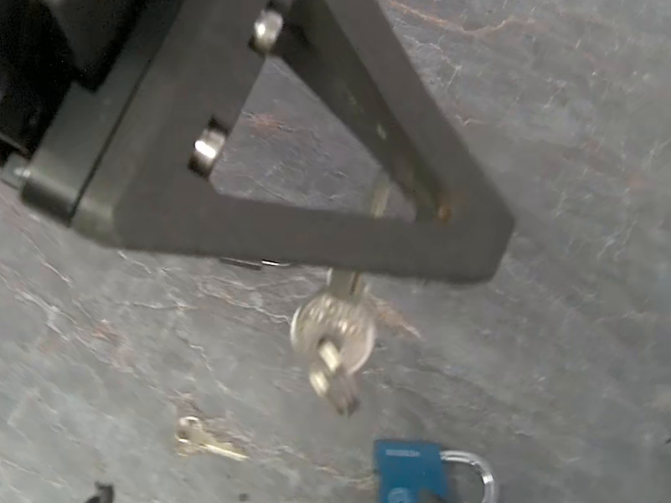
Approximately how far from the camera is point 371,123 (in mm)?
116

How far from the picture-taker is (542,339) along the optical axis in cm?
36.9

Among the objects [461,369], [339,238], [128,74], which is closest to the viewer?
[128,74]

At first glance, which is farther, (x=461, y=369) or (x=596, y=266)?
(x=596, y=266)

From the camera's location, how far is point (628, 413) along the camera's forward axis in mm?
355

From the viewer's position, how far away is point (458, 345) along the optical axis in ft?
1.18

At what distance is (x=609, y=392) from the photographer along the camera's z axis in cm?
35.9

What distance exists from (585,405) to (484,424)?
61 millimetres

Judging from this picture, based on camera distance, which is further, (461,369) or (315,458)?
(461,369)

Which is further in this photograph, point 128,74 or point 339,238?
point 339,238

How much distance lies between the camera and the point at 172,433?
31.6 centimetres

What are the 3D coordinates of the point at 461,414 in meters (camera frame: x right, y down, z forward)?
(0.069, 0.086, 0.342)

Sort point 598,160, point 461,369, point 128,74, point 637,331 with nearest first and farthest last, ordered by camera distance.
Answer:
point 128,74
point 461,369
point 637,331
point 598,160

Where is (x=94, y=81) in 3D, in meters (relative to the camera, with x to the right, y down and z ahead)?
(-0.037, -0.024, 0.080)

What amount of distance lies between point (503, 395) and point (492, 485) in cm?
4.9

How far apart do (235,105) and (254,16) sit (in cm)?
1.4

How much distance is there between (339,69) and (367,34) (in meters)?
0.01

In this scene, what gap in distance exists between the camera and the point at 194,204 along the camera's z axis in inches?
3.43

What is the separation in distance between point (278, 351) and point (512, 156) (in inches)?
8.67

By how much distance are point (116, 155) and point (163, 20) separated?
0.02 metres

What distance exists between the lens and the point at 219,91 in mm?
87

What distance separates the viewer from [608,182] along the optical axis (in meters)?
0.43

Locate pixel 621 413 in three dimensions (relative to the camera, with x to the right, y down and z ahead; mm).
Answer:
(160, 85, 354)
